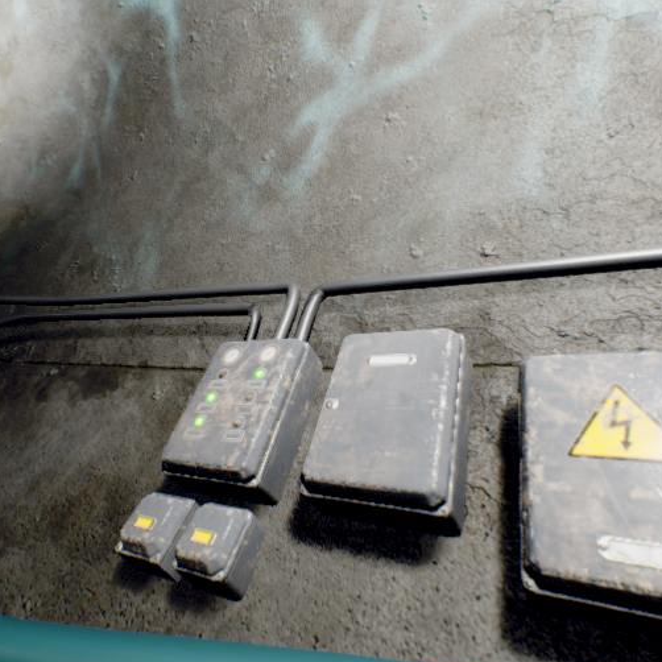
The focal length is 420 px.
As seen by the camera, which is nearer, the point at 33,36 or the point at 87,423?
the point at 87,423

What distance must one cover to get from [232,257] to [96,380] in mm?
692

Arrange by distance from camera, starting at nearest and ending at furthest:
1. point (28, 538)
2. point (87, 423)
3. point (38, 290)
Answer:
point (28, 538) < point (87, 423) < point (38, 290)

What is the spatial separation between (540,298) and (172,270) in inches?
54.5

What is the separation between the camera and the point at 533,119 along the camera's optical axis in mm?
1241

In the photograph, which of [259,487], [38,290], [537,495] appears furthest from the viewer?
[38,290]

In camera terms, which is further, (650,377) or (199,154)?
(199,154)

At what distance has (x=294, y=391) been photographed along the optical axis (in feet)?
3.48

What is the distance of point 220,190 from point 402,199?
33.4 inches

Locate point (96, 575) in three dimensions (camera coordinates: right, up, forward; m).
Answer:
(-0.56, -0.59, 1.01)

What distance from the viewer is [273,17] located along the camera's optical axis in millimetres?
1744

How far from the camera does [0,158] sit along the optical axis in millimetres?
2468

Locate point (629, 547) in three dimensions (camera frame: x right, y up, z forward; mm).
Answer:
(384, -279, 576)

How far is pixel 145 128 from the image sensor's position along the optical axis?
207 cm

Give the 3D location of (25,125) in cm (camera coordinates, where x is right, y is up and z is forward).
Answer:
(-185, 124, 241)

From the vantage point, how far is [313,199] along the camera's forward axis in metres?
1.55

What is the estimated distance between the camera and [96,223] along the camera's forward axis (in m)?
2.12

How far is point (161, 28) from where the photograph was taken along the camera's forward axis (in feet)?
6.54

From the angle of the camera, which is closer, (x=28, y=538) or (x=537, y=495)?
(x=537, y=495)

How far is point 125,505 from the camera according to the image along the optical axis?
113 cm

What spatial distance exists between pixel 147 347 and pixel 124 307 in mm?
193

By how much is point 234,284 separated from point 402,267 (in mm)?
605

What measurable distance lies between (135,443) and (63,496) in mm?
240
